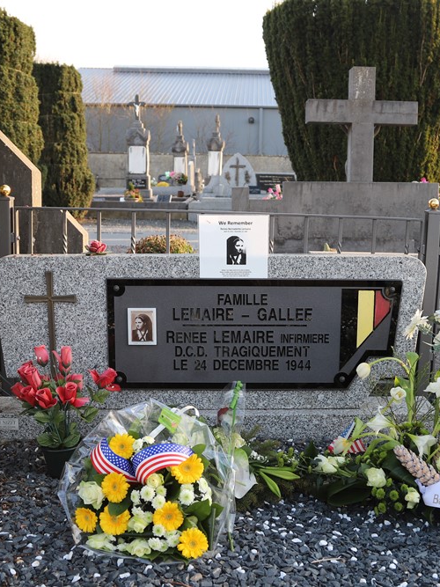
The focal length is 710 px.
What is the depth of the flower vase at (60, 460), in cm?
314.5
